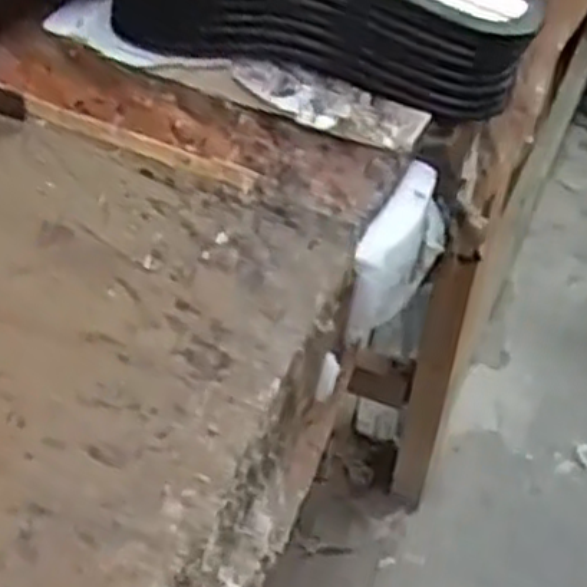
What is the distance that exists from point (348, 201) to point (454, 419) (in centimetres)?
77.3

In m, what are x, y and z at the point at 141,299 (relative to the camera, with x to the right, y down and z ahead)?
(-0.071, 0.003, 0.482)

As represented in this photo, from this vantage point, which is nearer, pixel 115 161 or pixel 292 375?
pixel 292 375

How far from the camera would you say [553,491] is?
4.015ft

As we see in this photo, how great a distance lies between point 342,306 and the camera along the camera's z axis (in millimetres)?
516

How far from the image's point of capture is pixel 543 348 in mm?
1347

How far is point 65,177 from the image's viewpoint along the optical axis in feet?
1.752

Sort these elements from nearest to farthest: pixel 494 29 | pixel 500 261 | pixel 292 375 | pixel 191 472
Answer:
pixel 191 472
pixel 292 375
pixel 494 29
pixel 500 261

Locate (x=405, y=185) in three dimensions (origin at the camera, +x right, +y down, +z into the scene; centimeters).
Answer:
(5.8, -5.6, 54.2)

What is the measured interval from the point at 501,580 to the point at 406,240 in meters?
0.709

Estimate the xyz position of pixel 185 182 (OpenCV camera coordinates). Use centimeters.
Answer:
(-5.6, -5.8, 53.6)

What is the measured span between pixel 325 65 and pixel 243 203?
101mm

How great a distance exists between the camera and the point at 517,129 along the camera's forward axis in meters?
0.706

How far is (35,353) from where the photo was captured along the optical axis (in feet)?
1.502

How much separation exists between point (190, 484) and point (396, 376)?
0.674 m

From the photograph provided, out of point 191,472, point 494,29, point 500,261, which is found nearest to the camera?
point 191,472

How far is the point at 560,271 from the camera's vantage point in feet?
4.798

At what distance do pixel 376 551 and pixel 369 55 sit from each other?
723 millimetres

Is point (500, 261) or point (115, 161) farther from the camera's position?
point (500, 261)

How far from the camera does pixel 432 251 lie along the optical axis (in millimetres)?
592

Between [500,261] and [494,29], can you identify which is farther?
[500,261]

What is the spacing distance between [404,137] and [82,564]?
27.9 cm

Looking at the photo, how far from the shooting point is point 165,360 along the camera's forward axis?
0.461 metres
